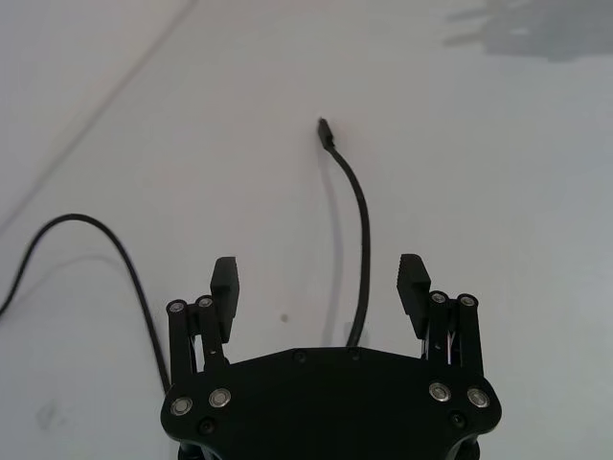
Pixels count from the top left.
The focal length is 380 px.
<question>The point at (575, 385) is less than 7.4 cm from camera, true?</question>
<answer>no</answer>
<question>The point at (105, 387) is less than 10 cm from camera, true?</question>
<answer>no</answer>
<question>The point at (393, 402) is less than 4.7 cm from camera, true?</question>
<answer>no</answer>
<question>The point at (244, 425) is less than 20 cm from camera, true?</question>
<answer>yes</answer>
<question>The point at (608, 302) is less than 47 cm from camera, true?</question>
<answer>yes</answer>
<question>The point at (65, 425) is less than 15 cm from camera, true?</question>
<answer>no</answer>
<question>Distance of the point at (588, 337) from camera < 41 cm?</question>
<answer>yes</answer>
